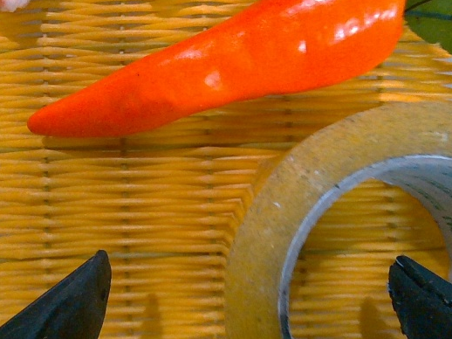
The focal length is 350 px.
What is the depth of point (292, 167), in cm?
9.2
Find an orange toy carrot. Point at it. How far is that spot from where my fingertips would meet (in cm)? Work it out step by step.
Where the fingertips would meet: at (245, 266), depth ≈ 10.2 cm
Orange toy carrot: at (317, 32), depth ≈ 11.1 cm
Forward = object depth - fingertip depth = 11.1 - 10.2 = 0.9 cm
Right of the fingertips ≈ 2.4 cm
Down from the fingertips ≈ -7.3 cm
Total distance = √(forward² + right² + down²) = √(0.9² + 2.4² + (-7.3)²) = 7.7 cm
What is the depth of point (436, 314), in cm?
8.1
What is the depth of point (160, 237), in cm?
14.3
